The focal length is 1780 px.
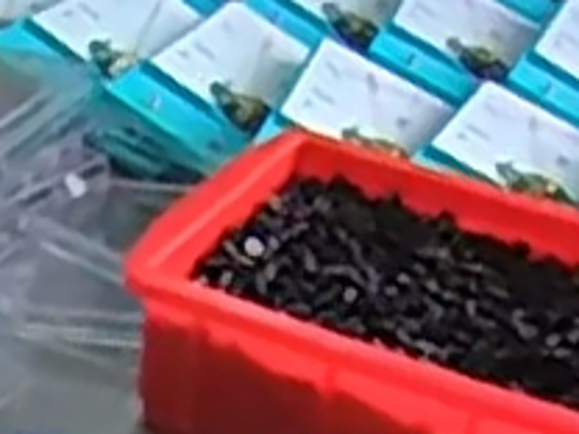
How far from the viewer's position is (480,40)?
82.3 centimetres

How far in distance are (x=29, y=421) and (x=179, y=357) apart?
7.3 cm

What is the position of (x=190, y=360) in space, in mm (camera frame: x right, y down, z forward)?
(-32, 46, 574)

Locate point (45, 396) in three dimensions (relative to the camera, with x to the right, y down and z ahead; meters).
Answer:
(-0.085, 0.062, 0.622)

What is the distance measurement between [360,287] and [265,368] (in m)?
0.068

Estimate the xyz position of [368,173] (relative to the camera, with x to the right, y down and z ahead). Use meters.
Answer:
(0.029, -0.016, 0.660)

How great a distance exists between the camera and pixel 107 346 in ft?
2.041

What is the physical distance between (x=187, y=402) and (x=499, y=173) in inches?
7.07

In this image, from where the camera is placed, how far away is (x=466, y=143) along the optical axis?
709 millimetres

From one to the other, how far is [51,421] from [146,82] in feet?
0.537

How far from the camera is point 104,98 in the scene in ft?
2.328

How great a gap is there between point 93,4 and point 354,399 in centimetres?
29.2

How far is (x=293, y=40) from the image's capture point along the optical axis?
2.549ft

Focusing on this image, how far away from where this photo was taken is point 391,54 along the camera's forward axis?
786 millimetres

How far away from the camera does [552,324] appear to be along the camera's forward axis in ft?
2.012

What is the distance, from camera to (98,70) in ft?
2.449

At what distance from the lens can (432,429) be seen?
1.785 feet
